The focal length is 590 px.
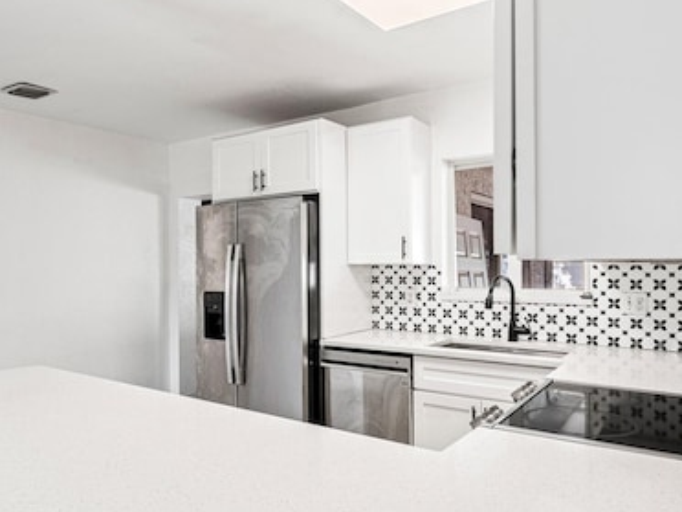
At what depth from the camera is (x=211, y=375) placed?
369 centimetres

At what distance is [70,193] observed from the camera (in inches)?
165

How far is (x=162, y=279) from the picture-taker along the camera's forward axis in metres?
4.88

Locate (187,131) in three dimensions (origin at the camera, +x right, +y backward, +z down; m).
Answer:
(-1.19, -4.48, -0.96)

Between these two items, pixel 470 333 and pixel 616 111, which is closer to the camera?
pixel 616 111

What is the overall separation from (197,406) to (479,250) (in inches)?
101

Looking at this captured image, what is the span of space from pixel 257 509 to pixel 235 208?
9.34 ft

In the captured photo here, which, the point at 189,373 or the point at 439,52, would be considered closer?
the point at 439,52

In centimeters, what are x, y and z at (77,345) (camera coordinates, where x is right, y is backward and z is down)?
(-193, -420, 66)

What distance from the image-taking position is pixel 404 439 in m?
3.04

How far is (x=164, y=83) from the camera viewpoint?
10.9 feet

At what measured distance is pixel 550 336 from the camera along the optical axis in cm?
319

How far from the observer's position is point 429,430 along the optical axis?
2.96 m

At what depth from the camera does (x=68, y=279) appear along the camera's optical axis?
4.16 meters

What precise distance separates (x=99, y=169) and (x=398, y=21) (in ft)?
9.28

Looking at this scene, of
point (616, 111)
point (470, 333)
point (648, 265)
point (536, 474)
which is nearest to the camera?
point (616, 111)

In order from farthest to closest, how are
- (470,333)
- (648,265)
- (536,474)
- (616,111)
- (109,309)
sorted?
1. (109,309)
2. (470,333)
3. (648,265)
4. (536,474)
5. (616,111)

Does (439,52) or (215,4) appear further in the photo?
(439,52)

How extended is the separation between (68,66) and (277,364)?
6.45ft

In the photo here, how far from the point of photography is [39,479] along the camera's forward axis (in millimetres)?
1015

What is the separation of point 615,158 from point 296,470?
0.80 meters

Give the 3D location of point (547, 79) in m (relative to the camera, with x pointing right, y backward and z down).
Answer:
(0.18, -0.53, -0.16)

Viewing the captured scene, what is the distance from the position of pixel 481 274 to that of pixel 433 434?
113 centimetres
